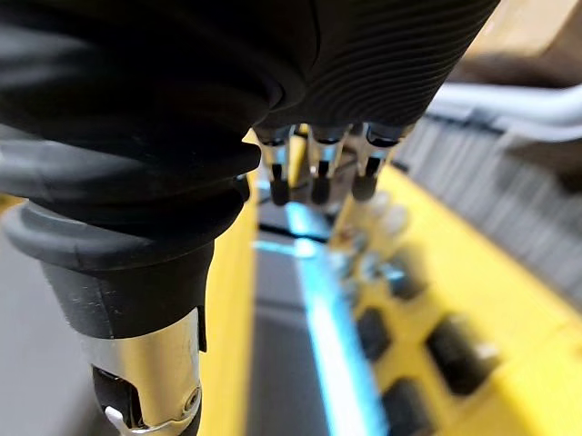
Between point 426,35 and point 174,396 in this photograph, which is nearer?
point 426,35

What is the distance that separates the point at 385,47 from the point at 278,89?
0.03 meters

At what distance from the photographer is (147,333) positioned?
0.265ft

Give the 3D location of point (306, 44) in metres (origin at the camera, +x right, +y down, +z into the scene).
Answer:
(0.005, -0.041, 0.060)

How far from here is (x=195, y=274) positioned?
0.08 meters

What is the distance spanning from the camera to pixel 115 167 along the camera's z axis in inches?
2.02

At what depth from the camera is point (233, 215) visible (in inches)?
3.01

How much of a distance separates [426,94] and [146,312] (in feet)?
0.34

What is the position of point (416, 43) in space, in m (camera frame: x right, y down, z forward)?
(0.031, -0.044, 0.064)

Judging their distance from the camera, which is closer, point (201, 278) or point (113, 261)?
point (113, 261)

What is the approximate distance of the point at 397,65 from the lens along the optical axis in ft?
0.23

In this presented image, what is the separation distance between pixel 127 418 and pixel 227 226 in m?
0.08

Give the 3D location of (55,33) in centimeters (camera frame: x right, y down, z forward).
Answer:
(-3.4, -2.9, 3.9)

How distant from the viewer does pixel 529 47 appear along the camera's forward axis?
0.21 meters

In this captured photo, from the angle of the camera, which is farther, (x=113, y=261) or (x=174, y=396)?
(x=174, y=396)

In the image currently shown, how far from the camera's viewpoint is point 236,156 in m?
0.07

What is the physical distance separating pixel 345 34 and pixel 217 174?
0.04m

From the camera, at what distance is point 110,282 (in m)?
0.07

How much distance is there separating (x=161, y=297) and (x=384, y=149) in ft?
0.36

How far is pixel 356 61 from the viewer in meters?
0.07

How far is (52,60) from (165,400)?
4.04 inches
